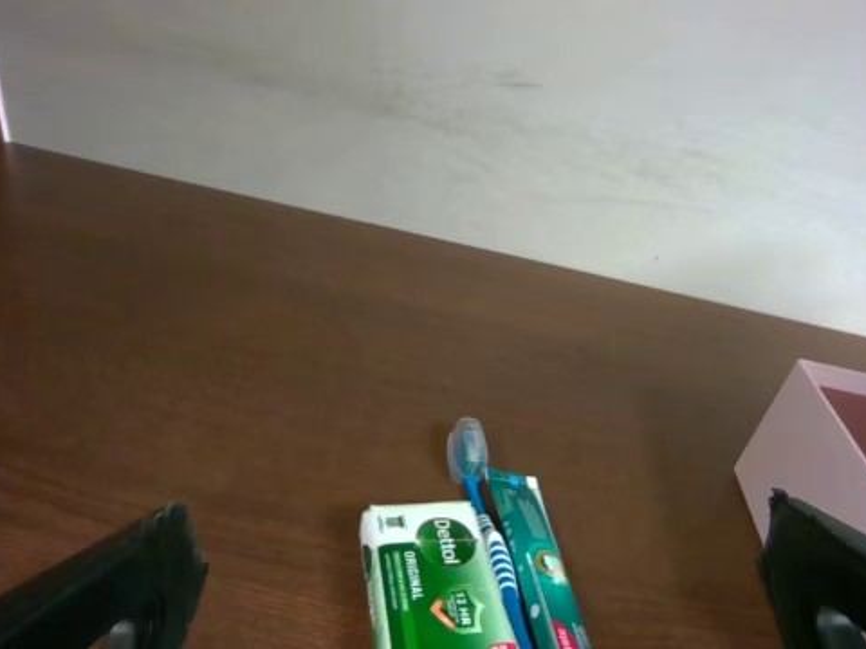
> Measure how far the teal toothpaste tube at pixel (547, 594) is from the gripper's fingertips. Spell it out.
One hundred ninety-two millimetres
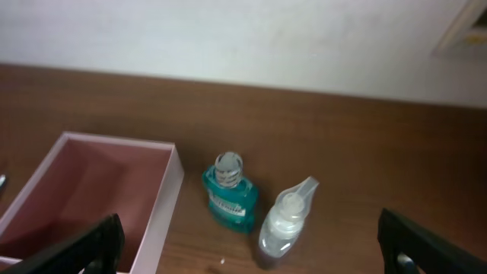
> Measure how far the bottle at pixel (283, 224) is from the gripper's fingertips. Spell it out.
One hundred ninety-seven millimetres
